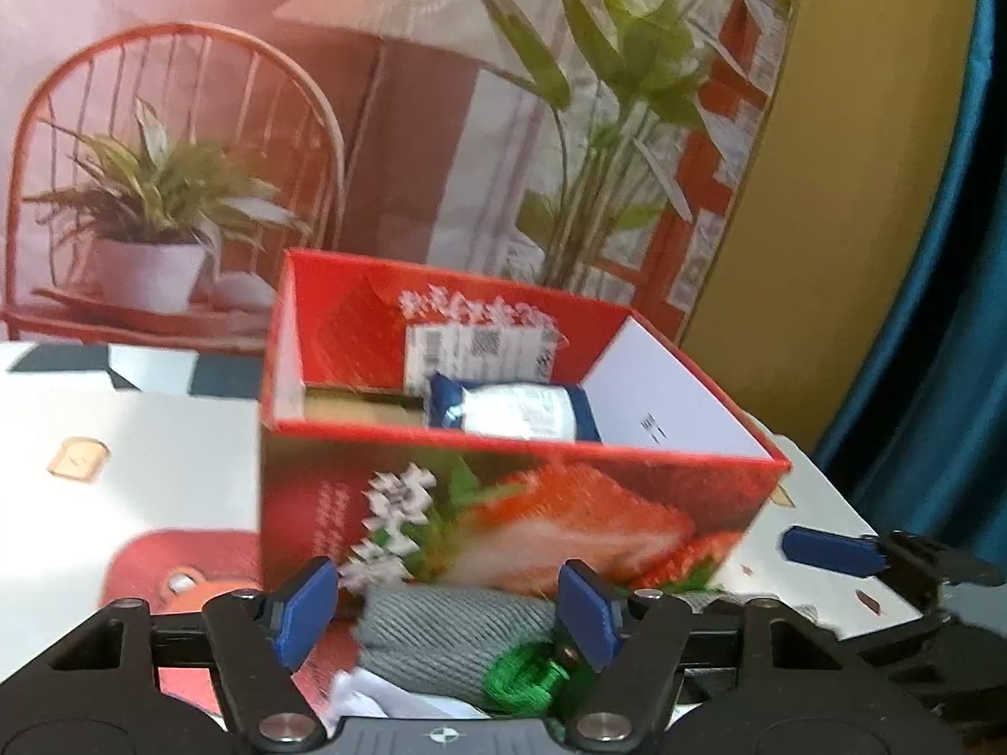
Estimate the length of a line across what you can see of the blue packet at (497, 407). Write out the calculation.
True span ≈ 13.3 cm
Opposite edges: (426, 401), (592, 416)
Span in pixels = √((592 − 426)² + (416 − 401)²) = 167 px
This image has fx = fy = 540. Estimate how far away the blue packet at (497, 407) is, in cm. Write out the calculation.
Depth = focal length × true span ÷ span in pixels = 540 × 13.3 ÷ 167 = 43.0 cm
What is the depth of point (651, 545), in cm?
29.3
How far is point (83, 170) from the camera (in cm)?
43.3
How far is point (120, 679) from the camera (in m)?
0.061
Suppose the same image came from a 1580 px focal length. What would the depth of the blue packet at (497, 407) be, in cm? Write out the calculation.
Depth = focal length × true span ÷ span in pixels = 1580 × 13.3 ÷ 167 = 125.8 cm
